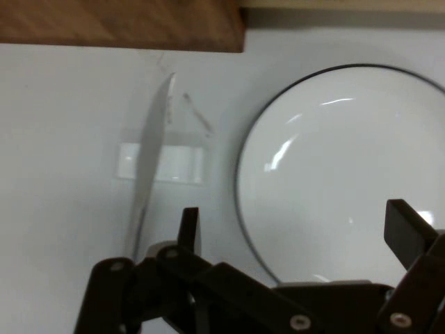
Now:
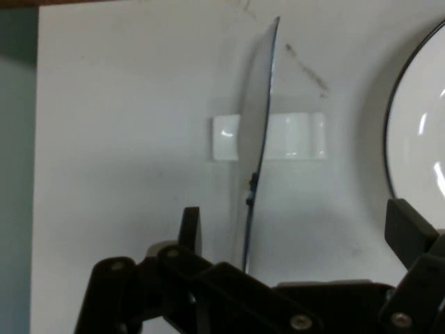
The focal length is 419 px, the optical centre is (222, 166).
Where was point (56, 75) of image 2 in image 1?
[3, 98]
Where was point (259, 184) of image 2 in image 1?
[150, 200]
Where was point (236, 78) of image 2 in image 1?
[143, 115]
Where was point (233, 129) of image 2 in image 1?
[134, 154]
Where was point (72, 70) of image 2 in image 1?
[16, 95]
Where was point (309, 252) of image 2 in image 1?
hidden
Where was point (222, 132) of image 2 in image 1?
[126, 156]
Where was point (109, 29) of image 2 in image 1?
[50, 66]
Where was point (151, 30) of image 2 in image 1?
[83, 71]
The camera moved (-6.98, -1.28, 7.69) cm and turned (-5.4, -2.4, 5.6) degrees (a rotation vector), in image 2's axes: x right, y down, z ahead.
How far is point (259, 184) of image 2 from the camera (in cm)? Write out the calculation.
In image 1: (150, 200)
Lens distortion: small
Without the rotation = (150, 200) rotated by (5.4, 2.4, -5.6) degrees = (170, 166)
Parallax in x = 170 - 259 = -89 px
Pixels from centre = 170 - 222 = -52 px
Depth = (focal length * move right - pixels from centre * move ahead) / parallax = (419 * (-6.98) - (-52) * 7.69) / (-89) = (-2924.62 - (-399.88)) / (-89) = -2524.74 / (-89) = 28.4 cm
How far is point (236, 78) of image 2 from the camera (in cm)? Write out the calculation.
In image 1: (143, 115)
Lens distortion: small
Without the rotation = (143, 115) rotated by (5.4, 2.4, -5.6) degrees = (153, 82)
Parallax in x = 153 - 236 = -83 px
Pixels from centre = 153 - 222 = -69 px
Depth = (focal length * move right - pixels from centre * move ahead) / parallax = (419 * (-6.98) - (-69) * 7.69) / (-83) = (-2924.62 - (-530.61)) / (-83) = -2394.01 / (-83) = 28.8 cm
